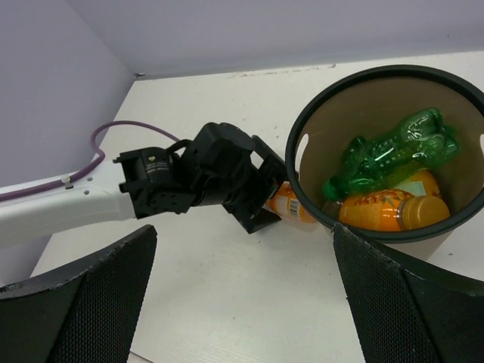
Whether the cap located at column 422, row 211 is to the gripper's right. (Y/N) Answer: Y
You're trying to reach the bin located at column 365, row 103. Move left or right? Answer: Right
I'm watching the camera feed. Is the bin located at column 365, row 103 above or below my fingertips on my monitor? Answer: Above
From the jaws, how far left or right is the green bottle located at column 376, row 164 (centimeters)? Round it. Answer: 14 centimeters right
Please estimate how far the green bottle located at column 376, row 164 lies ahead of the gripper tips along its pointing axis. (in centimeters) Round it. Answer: 15 centimeters
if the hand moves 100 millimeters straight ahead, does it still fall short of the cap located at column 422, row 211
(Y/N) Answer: N
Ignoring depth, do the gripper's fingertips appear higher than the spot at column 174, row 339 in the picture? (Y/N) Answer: Y
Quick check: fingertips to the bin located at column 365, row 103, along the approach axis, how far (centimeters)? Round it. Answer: 22 centimeters
